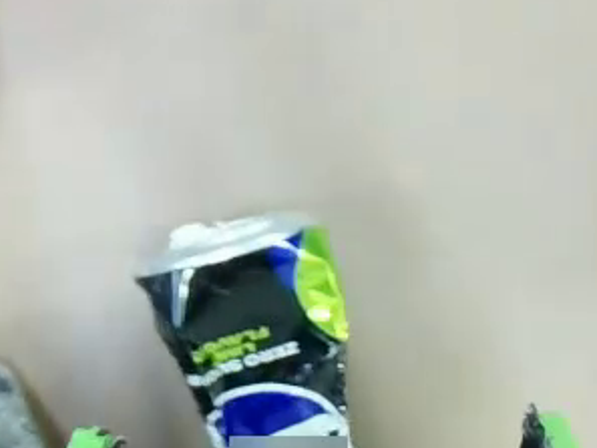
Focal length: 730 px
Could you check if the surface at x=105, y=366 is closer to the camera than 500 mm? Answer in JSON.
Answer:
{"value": true}
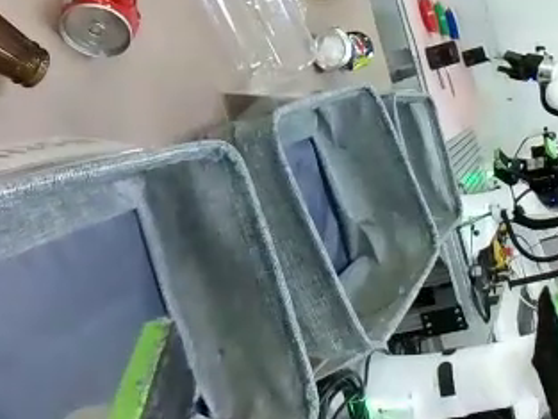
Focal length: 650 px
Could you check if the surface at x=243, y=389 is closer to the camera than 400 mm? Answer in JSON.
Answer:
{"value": false}
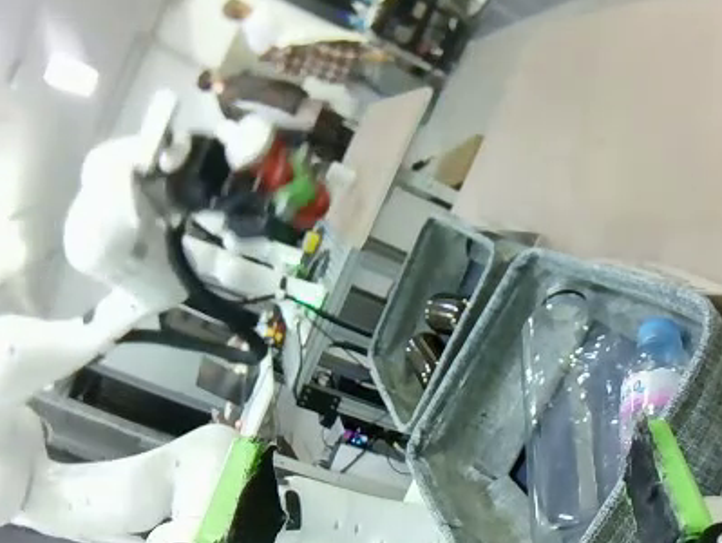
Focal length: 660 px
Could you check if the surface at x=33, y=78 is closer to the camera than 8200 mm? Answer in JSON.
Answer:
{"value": true}
